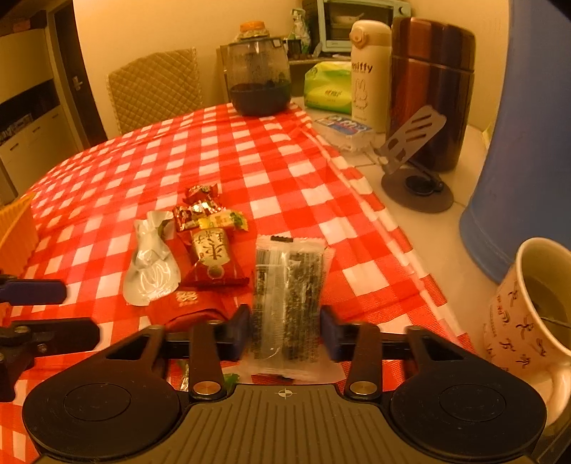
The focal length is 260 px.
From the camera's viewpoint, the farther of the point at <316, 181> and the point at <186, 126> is the point at <186, 126>.
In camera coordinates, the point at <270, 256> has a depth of 0.15 meters.
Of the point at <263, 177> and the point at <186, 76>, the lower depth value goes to the point at <263, 177>.
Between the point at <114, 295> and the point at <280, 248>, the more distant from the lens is the point at <114, 295>.
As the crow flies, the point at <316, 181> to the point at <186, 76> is 1.05 meters.
